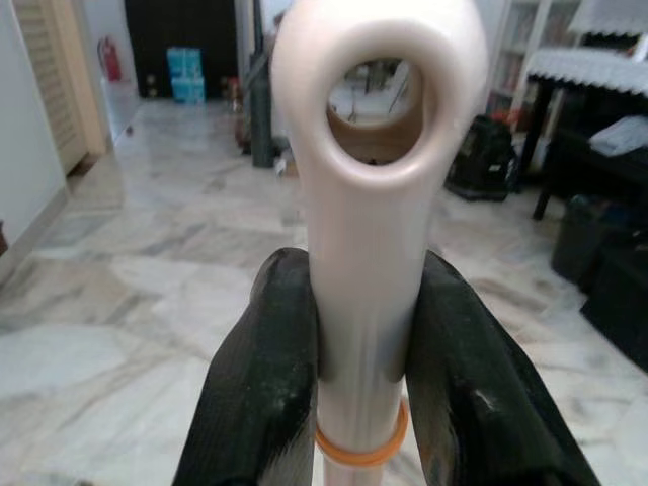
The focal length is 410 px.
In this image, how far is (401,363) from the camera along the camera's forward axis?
0.086 metres

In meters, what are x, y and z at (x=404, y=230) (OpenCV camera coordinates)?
(0.011, -0.002, 0.065)

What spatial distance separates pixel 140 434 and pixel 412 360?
1014 millimetres

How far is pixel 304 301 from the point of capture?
0.073 meters

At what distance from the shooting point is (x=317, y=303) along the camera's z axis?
3.00 inches

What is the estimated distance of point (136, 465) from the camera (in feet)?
2.793

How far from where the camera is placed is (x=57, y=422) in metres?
0.920

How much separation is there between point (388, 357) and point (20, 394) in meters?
1.212

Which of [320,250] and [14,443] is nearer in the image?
[320,250]

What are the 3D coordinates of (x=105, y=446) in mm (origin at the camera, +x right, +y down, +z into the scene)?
(-486, 439, 882)

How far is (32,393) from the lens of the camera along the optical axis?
97.7 centimetres

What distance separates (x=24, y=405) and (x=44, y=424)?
0.085m

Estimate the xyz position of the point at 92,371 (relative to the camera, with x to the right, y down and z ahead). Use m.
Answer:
(-0.607, 0.328, 1.041)

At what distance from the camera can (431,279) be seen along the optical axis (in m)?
0.082

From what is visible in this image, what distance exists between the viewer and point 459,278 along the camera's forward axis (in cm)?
8.3

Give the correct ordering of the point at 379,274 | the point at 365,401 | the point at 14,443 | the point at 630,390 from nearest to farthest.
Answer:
the point at 379,274 < the point at 365,401 < the point at 14,443 < the point at 630,390

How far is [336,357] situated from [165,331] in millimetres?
1220

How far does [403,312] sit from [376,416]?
3.2cm

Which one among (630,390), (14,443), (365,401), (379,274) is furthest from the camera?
(630,390)

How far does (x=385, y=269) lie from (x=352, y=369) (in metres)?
0.026

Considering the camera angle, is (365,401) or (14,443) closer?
(365,401)

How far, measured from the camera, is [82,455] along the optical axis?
0.864m

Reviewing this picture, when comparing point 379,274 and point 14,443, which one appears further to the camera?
point 14,443
